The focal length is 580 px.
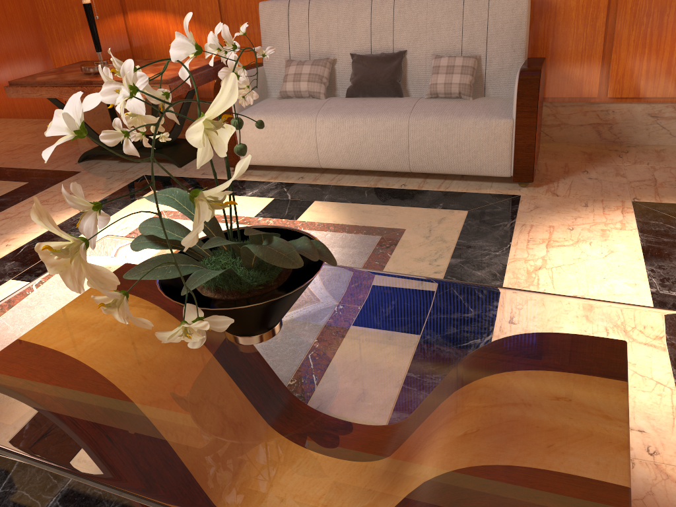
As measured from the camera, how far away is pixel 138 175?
372cm

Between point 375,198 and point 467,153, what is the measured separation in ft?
1.73

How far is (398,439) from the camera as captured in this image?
0.92 metres

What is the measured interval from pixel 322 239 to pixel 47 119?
12.7ft

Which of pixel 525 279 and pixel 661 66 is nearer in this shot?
pixel 525 279

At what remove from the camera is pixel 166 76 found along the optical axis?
339 cm

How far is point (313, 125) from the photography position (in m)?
3.25

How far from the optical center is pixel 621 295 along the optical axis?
2079 millimetres

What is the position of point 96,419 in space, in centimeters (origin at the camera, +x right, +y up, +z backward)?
(-42, -33, -102)

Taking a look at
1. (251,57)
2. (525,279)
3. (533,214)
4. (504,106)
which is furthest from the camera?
(251,57)

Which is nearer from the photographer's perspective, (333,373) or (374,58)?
(333,373)

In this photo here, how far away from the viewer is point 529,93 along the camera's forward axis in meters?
2.79

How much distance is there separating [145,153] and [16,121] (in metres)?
2.37

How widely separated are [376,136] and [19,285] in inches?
72.9

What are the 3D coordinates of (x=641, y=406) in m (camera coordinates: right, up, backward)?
(0.49, -0.28, -0.94)

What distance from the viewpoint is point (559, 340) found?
111cm

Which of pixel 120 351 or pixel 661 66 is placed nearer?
pixel 120 351

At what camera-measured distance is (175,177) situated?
362 cm

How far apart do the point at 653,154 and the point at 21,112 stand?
17.2ft

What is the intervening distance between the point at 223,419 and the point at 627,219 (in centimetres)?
222

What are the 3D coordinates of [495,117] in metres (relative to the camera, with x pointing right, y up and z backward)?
(0.78, 0.56, -2.91)

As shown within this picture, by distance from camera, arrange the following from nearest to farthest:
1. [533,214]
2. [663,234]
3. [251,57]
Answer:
[663,234] → [533,214] → [251,57]

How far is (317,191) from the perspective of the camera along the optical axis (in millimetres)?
3210
